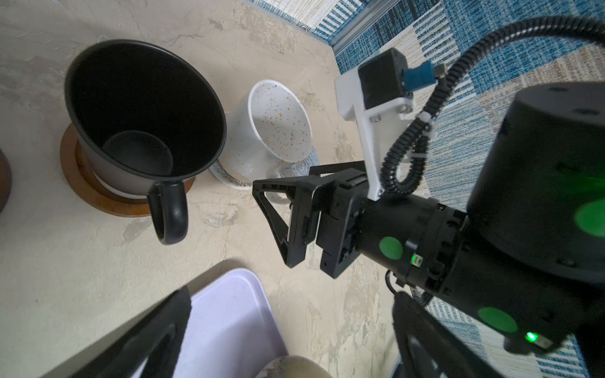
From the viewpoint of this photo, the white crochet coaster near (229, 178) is 272 millimetres away.
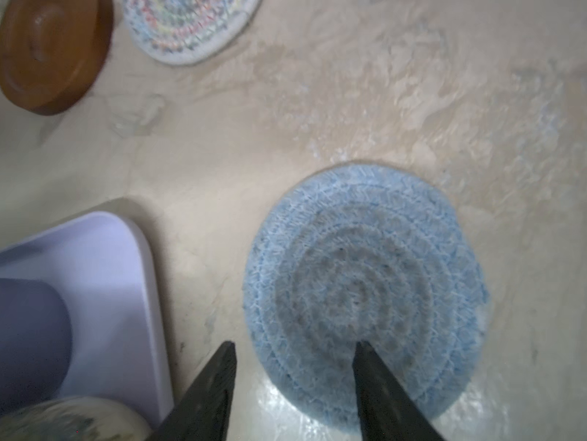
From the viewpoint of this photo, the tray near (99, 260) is 157 millimetres away.
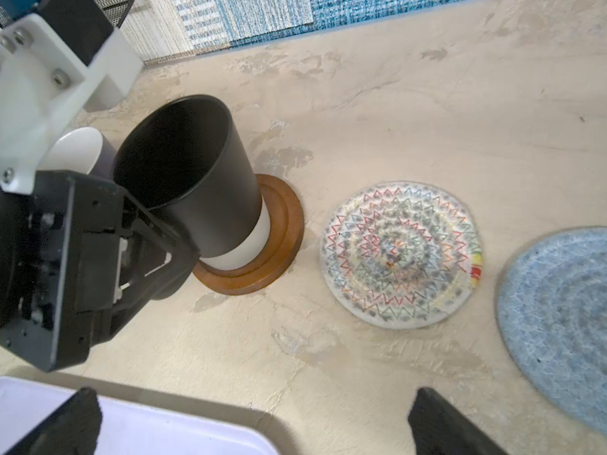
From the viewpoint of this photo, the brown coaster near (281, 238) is 259 millimetres away.
